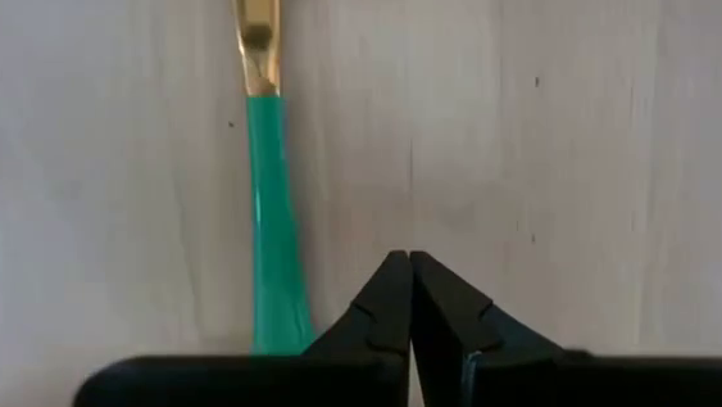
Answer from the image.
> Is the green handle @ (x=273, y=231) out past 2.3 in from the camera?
Yep
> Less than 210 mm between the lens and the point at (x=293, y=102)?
Yep
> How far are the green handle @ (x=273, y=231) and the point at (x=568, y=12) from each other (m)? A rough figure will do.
0.11 m
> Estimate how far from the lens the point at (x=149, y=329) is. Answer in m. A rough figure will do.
0.13 m
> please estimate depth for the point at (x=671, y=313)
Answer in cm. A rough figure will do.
14 cm
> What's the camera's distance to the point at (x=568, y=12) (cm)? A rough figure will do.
12 cm
